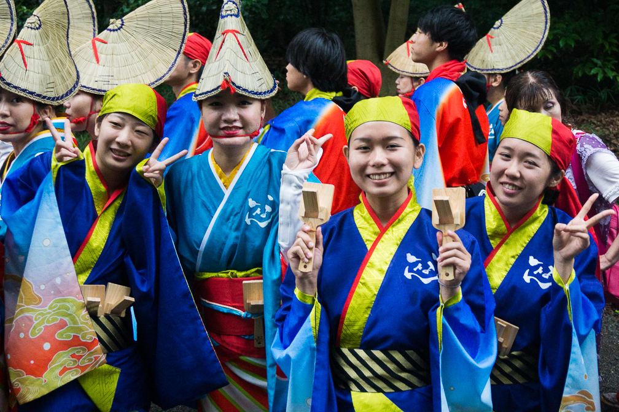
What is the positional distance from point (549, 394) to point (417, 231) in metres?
0.91

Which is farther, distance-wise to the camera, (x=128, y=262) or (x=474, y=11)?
(x=474, y=11)

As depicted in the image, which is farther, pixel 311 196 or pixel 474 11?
pixel 474 11

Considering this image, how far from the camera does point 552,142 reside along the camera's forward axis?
8.71 feet

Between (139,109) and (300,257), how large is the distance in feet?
3.83

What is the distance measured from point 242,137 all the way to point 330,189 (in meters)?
0.70

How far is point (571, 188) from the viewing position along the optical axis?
3041 millimetres

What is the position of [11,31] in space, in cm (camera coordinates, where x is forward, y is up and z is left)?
(312, 93, 158)

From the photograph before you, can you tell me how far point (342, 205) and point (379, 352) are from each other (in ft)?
5.57

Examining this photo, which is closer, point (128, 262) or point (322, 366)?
point (322, 366)

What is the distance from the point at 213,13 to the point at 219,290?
7858 millimetres

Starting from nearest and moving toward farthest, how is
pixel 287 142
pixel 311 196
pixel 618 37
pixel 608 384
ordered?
pixel 311 196
pixel 287 142
pixel 608 384
pixel 618 37

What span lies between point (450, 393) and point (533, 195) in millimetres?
992

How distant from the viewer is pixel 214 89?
2727mm

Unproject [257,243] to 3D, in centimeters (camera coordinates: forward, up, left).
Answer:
(276, -17, 24)

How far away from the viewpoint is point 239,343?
2816mm

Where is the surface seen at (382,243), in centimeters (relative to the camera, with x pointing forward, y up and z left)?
(241, -16, -30)

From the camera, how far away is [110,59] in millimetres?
3154

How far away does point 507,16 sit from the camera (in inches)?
180

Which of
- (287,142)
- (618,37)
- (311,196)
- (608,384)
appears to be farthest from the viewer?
(618,37)

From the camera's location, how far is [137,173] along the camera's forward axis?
8.68 feet

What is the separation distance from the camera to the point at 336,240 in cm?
247

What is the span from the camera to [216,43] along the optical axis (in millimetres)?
2885
